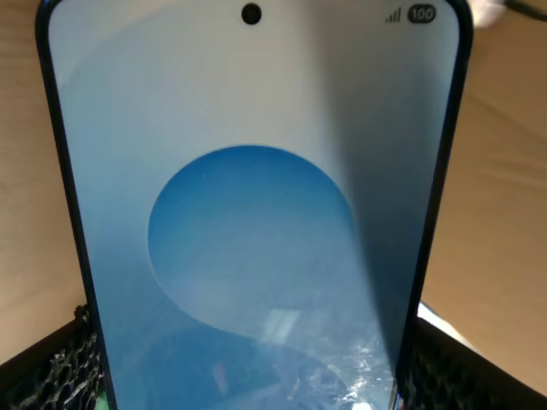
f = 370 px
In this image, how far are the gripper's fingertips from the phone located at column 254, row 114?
About 57 mm.
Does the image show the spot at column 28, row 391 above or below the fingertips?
Below.
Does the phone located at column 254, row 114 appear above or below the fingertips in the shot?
Above.
